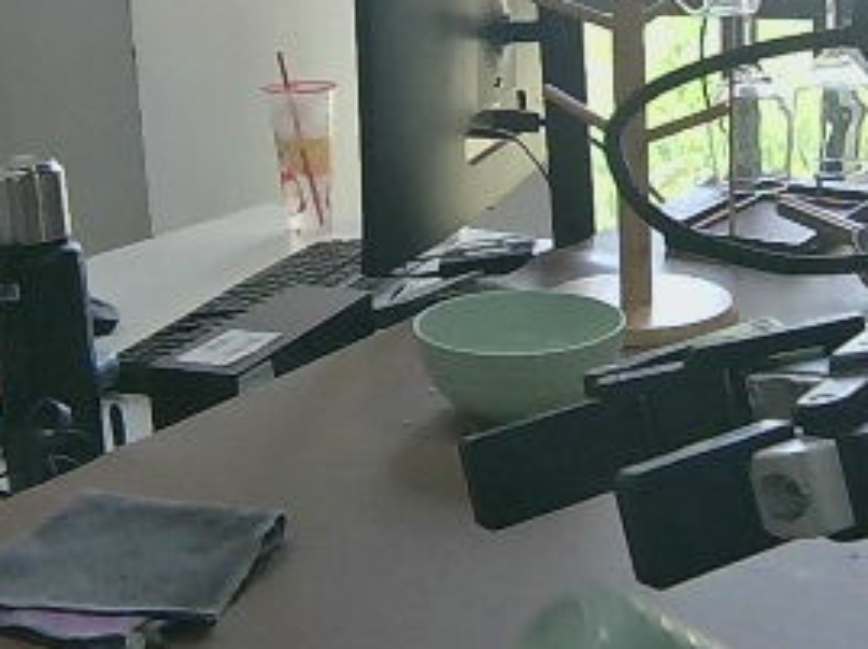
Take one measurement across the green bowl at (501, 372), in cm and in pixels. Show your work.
True size ≈ 13.1 cm
Opposite edges: (430, 372), (624, 323)
Size in pixels = √((624 − 430)² + (372 − 323)²) = 200 px
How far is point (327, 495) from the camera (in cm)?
83.2
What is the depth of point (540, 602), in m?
0.704
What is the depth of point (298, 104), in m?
1.837
